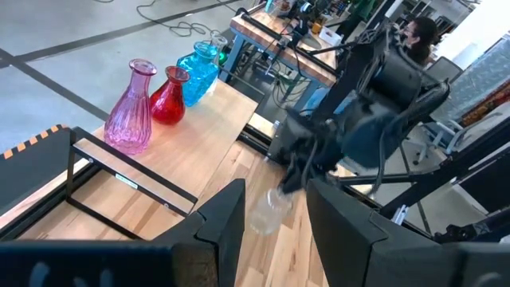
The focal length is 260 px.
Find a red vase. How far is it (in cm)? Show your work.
Position in the image: (167, 100)
Edges: (164, 123), (172, 66)
Apparent span = √((172 − 164)² + (123 − 66)²) = 58 px
Real span ≈ 10.6 cm
Distance = focal length × real span / apparent span = 260 × 10.6 / 58 = 47.5 cm
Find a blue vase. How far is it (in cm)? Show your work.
Position in the image: (197, 63)
Edges: (197, 42), (199, 99)
Apparent span = √((199 − 197)² + (99 − 42)²) = 57 px
Real span ≈ 11.6 cm
Distance = focal length × real span / apparent span = 260 × 11.6 / 57 = 52.9 cm
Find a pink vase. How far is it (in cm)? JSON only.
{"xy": [128, 131], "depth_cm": 38.9}
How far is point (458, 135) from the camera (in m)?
3.459
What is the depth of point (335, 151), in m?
0.397
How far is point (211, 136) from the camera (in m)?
0.529
